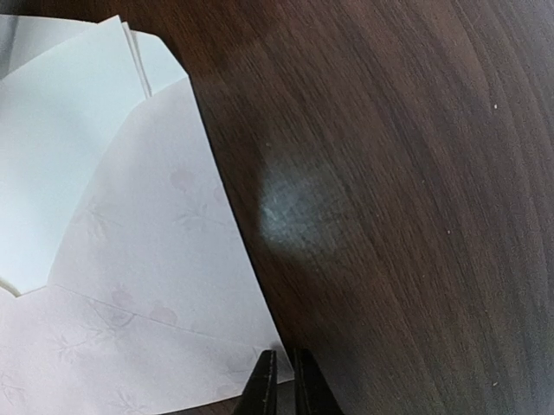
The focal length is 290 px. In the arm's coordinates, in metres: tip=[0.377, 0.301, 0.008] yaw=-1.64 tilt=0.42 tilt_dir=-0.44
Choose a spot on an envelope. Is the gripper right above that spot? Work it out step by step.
Envelope: at (149, 320)
Spot straight below the gripper: (284, 359)
Error right in the picture: about -0.045 m
Error up in the picture: about 0.018 m
Picture right, in the arm's axes = (cos(yaw), sin(yaw)) = (cos(-1.64), sin(-1.64)) = (-0.069, -0.998)
Picture up, in the arm's axes = (-sin(yaw), cos(yaw)) = (0.998, -0.069)
Move = error right * picture right + error up * picture up = -0.045 * (-0.069, -0.998) + 0.018 * (0.998, -0.069) = (0.021, 0.044) m
New position = tip + move = (0.377, 0.301) + (0.021, 0.044) = (0.398, 0.345) m
Distance to move = sqrt(0.021^2 + 0.044^2) = 0.049 m
Lined up (within 0.02 m)? 0.049 >= 0.02, so no
